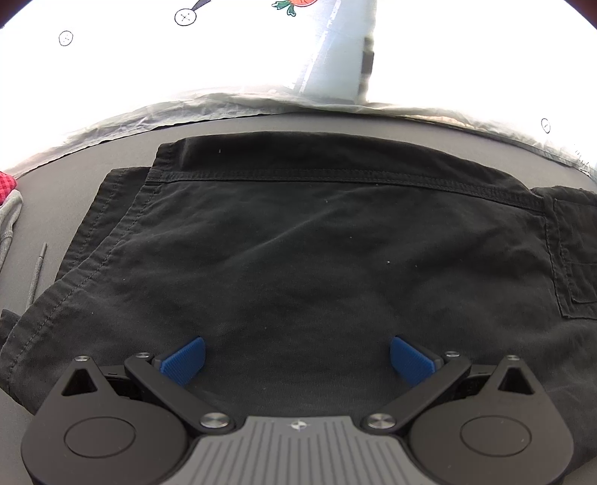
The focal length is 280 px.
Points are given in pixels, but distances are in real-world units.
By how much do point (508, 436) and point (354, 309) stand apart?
11.7 cm

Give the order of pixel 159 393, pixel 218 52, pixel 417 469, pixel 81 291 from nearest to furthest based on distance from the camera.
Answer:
pixel 417 469, pixel 159 393, pixel 81 291, pixel 218 52

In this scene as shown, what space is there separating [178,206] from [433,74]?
0.357 m

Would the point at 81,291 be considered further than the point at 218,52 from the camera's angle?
No

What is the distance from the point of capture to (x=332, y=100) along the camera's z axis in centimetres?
34.4

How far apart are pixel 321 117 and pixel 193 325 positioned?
0.967ft

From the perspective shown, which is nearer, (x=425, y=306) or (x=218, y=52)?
(x=425, y=306)

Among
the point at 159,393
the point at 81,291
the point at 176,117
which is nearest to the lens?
the point at 159,393

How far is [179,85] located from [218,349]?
1.161ft

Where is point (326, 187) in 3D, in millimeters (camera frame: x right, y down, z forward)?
(21, -42, 212)

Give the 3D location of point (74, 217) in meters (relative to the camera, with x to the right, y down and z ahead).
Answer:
(-0.242, -0.035, 0.233)

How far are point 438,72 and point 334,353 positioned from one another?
0.376 m

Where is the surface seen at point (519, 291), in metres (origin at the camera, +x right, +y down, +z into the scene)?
(0.160, 0.030, 0.154)

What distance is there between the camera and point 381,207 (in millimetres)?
198

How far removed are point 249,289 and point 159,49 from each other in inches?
13.47

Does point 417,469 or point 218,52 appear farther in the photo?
point 218,52

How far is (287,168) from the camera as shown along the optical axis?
0.220 metres

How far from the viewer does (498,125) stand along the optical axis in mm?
342

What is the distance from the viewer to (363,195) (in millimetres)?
204

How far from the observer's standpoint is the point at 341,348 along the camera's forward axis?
0.461 ft

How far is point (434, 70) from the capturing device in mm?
296

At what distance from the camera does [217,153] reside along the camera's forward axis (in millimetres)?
225

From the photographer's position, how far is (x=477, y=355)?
0.433 ft
